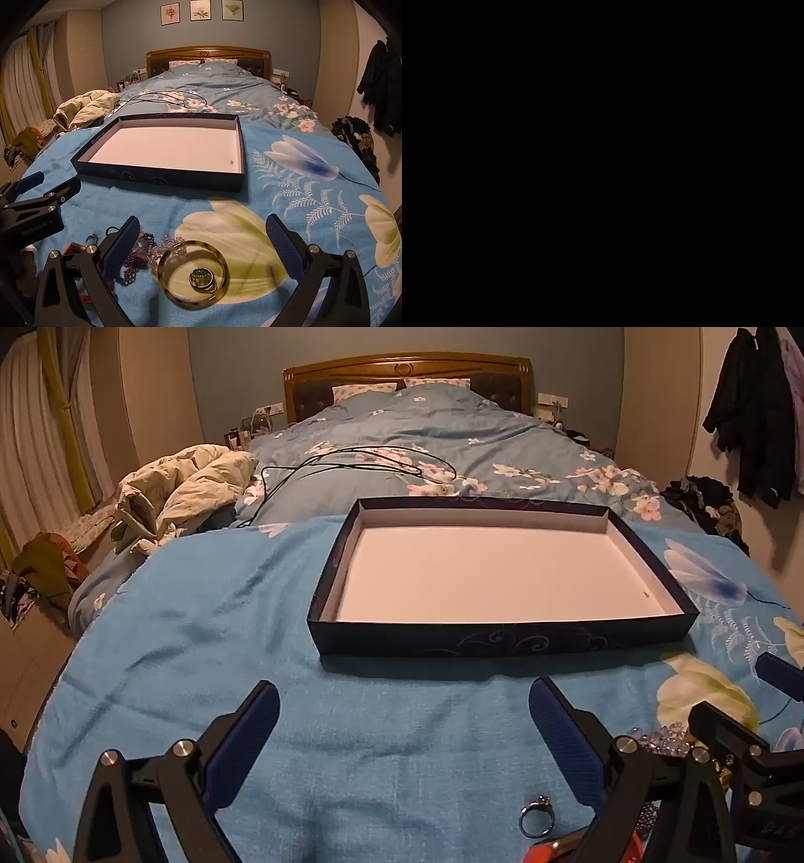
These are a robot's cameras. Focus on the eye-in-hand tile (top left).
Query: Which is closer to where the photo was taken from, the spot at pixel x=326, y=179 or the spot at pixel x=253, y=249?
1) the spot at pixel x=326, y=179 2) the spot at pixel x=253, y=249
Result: 2
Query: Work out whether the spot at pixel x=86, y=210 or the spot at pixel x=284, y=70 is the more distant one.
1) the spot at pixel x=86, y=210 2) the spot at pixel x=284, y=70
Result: 2
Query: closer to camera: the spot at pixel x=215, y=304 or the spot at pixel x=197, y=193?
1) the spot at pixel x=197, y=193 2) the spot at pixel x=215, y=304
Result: 2
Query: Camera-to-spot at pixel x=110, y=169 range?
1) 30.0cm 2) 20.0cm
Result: 2
